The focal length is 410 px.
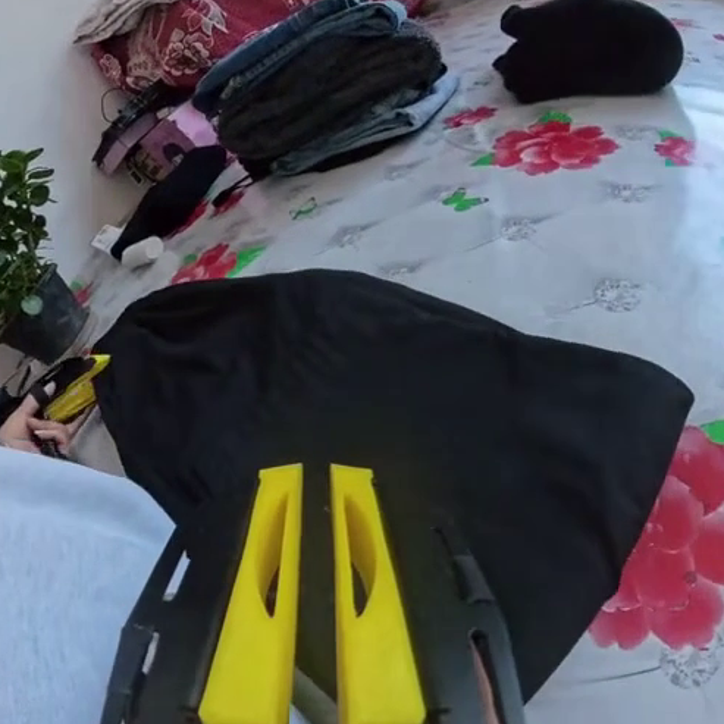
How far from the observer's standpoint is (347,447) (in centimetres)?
31.8

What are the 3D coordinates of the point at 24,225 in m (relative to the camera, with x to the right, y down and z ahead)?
(-0.787, -0.400, 0.798)

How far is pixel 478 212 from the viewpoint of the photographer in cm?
47.7

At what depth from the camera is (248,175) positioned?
38.80 inches

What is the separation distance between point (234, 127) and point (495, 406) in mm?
692

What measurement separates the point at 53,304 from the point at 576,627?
3.697 ft

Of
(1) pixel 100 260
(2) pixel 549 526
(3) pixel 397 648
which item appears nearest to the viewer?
(3) pixel 397 648

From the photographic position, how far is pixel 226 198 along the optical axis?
965 mm

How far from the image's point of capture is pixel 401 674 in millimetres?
56

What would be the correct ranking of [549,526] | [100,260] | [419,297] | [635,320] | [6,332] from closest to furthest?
[549,526], [635,320], [419,297], [6,332], [100,260]

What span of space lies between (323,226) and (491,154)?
0.260 metres

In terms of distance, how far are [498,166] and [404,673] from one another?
590mm

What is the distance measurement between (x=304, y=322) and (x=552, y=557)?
0.308 meters

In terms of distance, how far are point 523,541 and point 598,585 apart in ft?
0.173

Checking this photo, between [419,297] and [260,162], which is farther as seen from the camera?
[260,162]

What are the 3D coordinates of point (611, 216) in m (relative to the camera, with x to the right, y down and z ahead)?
(0.252, -0.159, 0.385)

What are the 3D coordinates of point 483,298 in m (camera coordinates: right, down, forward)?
(0.112, -0.061, 0.384)

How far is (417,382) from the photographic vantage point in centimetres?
33.5

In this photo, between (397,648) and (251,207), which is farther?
(251,207)

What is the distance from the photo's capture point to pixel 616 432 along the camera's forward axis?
0.250m

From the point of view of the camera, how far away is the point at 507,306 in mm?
366

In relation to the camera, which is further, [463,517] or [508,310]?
[508,310]

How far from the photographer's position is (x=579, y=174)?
451mm
